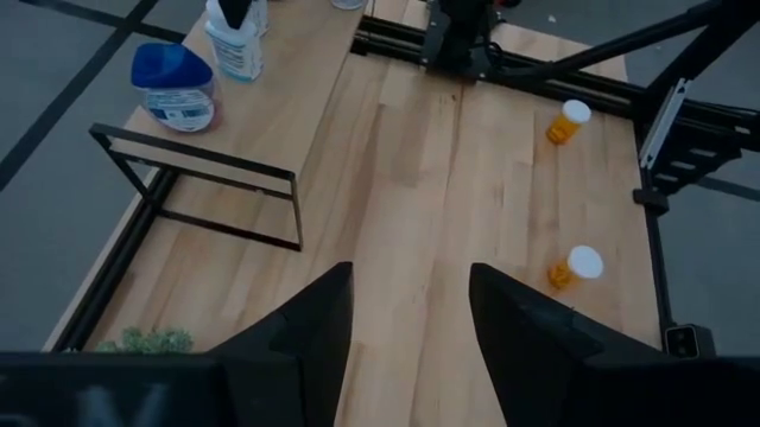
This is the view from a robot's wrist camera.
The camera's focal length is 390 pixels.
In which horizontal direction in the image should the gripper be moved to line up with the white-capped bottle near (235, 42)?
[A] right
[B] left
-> B
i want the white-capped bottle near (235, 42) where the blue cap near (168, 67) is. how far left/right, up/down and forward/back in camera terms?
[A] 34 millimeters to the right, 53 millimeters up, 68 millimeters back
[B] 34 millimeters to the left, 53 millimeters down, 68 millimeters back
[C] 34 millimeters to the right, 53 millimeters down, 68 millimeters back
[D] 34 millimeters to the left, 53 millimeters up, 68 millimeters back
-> B
